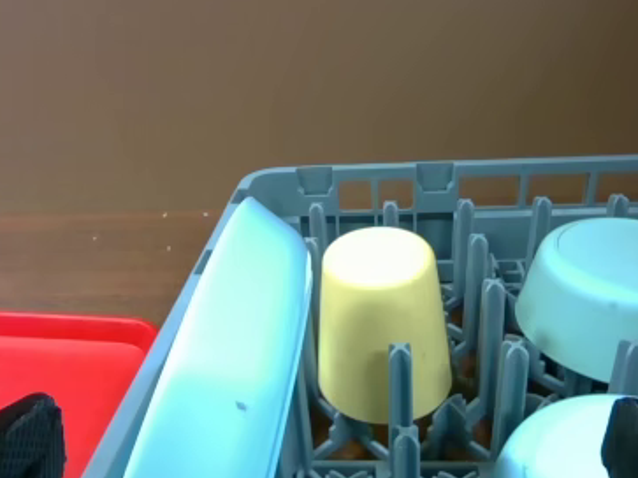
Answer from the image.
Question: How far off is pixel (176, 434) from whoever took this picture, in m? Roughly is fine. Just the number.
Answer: 0.09

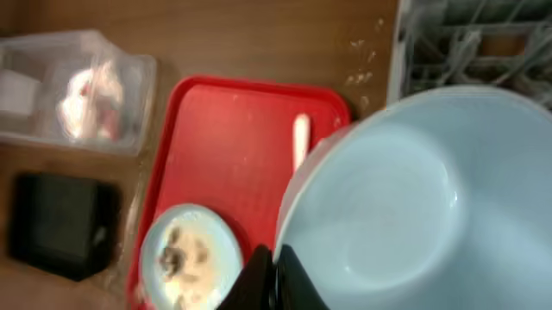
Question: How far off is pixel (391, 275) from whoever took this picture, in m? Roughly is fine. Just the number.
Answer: 0.13

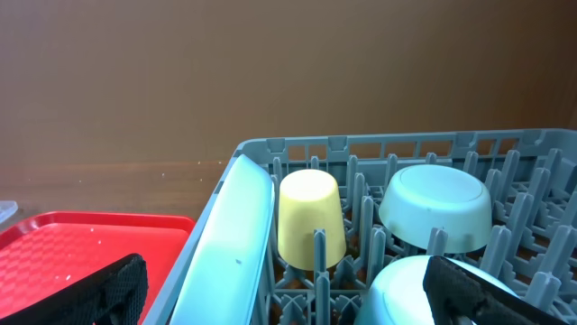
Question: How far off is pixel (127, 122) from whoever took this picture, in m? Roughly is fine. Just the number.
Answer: 0.63

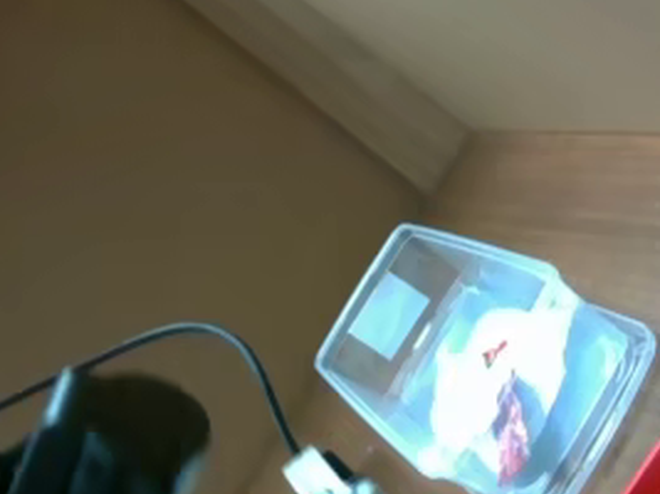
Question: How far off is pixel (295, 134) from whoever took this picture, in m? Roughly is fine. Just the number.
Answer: 1.11

